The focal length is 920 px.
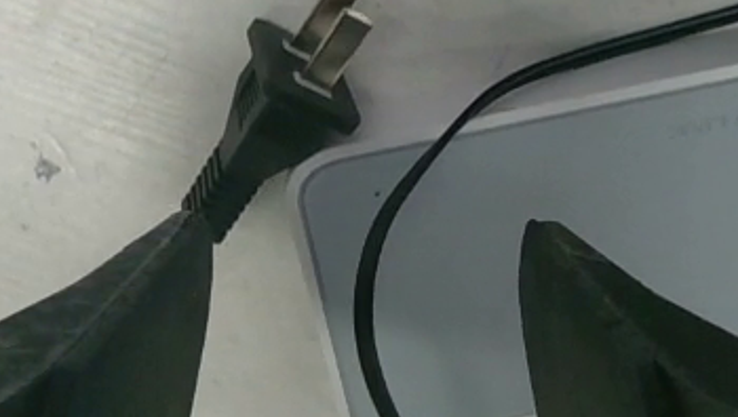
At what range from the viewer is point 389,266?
0.179 metres

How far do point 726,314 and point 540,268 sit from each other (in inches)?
3.04

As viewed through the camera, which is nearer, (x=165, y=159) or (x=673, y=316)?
(x=673, y=316)

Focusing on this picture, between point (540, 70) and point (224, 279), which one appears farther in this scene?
point (224, 279)

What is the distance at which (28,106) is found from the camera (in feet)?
0.606

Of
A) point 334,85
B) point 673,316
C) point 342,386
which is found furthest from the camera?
point 342,386

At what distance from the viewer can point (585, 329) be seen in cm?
10.3

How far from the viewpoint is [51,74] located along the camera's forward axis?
18.2 cm

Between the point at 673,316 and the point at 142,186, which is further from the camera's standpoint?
the point at 142,186

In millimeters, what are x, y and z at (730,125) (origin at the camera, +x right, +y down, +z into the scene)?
(69, -16, 171)

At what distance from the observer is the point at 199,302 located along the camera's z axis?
14.0cm

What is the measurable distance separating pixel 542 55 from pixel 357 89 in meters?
0.039

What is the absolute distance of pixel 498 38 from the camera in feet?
0.604

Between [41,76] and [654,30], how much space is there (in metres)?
0.125

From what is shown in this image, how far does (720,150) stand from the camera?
0.569 feet

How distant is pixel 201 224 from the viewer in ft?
0.459

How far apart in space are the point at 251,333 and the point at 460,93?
7.2 cm

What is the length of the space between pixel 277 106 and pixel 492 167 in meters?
0.042

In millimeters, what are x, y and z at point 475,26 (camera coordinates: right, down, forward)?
(22, -37, 183)

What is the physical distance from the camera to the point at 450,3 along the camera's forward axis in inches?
7.10

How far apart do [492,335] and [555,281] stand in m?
0.070

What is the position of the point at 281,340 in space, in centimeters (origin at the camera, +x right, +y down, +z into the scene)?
(-2.0, 2.9, 21.0)

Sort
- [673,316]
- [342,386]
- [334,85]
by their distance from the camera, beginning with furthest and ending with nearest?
[342,386], [334,85], [673,316]
